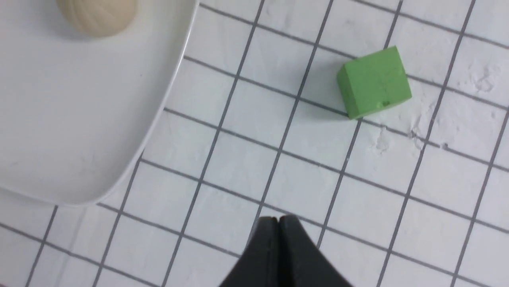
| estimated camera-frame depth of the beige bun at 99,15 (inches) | 10 |
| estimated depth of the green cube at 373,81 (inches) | 9 |
